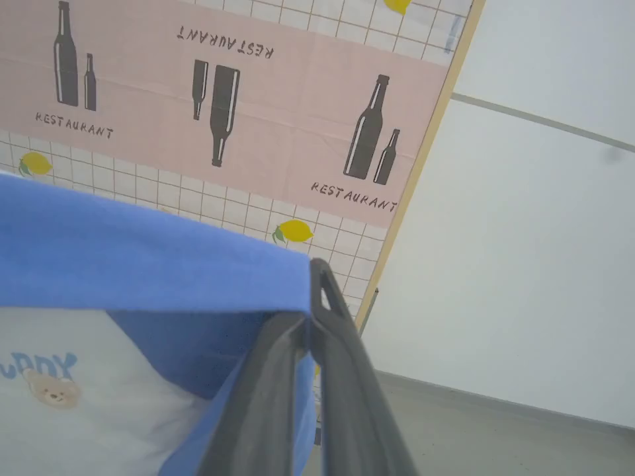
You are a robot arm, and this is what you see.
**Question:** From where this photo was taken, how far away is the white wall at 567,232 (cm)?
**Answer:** Roughly 83.6 centimeters.

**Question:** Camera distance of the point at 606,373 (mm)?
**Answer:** Roughly 1008 millimeters.

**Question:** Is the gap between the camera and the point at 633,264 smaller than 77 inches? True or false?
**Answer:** True.

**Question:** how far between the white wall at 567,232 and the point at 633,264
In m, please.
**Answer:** Roughly 0.209 meters.

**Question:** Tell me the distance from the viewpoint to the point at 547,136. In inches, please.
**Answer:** Roughly 29.4 inches.

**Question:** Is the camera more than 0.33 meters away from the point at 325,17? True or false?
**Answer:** True.

